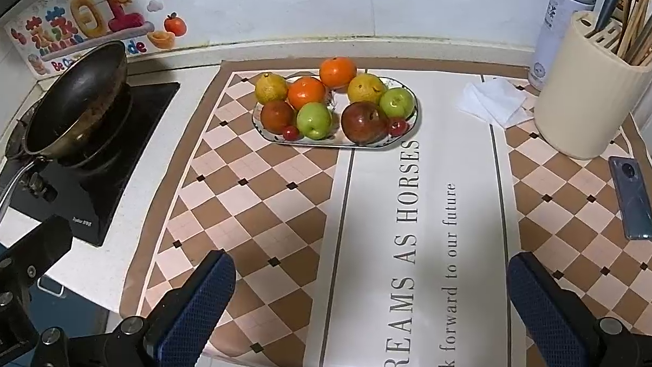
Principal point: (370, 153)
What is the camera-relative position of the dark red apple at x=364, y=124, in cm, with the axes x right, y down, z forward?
(-0.7, -5.0, 48.3)
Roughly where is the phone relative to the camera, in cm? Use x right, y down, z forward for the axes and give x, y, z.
(43.9, 9.9, 41.0)
